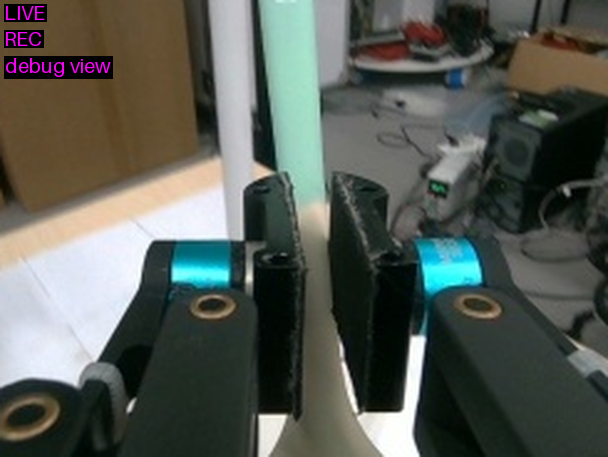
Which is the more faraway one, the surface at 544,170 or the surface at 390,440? the surface at 544,170
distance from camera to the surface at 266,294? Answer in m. about 0.08 m
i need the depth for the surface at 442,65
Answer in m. about 2.78 m
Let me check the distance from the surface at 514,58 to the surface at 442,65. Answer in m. about 0.37 m
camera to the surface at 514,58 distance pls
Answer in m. about 2.51 m
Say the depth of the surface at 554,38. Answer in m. about 2.54 m
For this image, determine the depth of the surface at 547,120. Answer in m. about 1.58 m
